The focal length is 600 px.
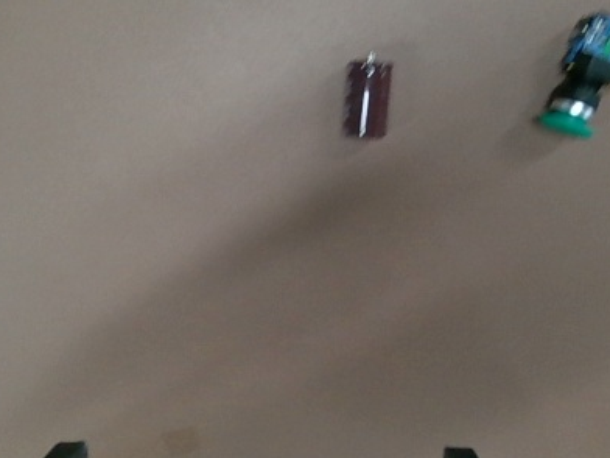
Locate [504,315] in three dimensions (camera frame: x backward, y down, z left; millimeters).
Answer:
(-475, 69, -159)

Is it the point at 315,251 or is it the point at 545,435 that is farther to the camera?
the point at 545,435

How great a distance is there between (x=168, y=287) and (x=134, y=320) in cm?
4.0

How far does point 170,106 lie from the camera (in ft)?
1.44

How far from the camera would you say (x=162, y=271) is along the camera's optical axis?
1.542ft

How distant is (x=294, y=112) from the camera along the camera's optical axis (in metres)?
0.44

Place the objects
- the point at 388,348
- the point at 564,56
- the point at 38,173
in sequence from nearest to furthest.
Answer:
the point at 564,56 < the point at 38,173 < the point at 388,348

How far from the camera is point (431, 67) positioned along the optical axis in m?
0.43

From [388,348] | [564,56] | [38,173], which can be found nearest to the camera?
[564,56]

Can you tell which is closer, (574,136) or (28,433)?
(574,136)

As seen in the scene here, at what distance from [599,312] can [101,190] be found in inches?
15.71

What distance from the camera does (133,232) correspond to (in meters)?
0.46

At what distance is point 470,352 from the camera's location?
0.48 m

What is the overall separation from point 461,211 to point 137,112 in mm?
250

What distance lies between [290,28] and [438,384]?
30.0 centimetres

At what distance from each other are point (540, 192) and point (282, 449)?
296mm

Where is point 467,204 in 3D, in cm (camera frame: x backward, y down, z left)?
(-45.3, -1.8, -12.3)

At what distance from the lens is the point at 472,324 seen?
0.48 meters

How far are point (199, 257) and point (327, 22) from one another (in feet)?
0.65

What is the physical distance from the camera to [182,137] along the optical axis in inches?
17.47

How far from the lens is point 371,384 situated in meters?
0.49

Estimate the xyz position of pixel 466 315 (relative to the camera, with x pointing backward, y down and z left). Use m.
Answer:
(-0.475, 0.069, -0.128)

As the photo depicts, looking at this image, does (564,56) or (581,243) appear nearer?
(564,56)
